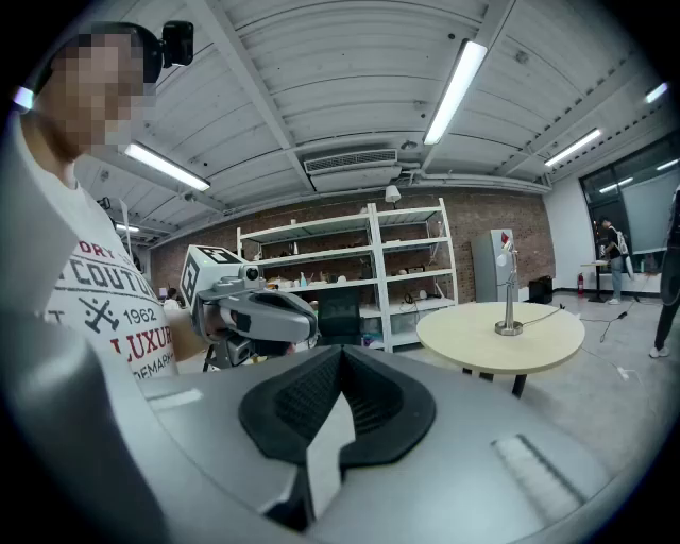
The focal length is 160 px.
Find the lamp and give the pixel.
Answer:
(508, 293)

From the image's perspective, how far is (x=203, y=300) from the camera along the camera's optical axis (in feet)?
0.460

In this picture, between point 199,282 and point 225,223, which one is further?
point 225,223

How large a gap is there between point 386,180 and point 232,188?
2669 mm

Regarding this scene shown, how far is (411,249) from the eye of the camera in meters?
2.460

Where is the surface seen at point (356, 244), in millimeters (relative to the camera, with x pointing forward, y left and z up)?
(2482, -203, 358)

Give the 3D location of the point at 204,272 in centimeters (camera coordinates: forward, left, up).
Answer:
(14.5, 15.5, -0.5)

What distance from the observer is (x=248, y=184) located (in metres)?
2.364

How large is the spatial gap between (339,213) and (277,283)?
4.923ft

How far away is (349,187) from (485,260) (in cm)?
248.3

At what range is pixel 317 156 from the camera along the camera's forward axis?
1967mm

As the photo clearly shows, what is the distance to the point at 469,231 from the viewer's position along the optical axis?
240.2cm

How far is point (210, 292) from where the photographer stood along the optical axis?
14.7 centimetres

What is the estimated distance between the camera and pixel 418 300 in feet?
7.187

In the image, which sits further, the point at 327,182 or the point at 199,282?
the point at 327,182

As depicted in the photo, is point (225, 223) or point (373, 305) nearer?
point (373, 305)

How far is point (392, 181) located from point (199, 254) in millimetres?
2864

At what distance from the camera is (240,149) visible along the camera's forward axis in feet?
5.111
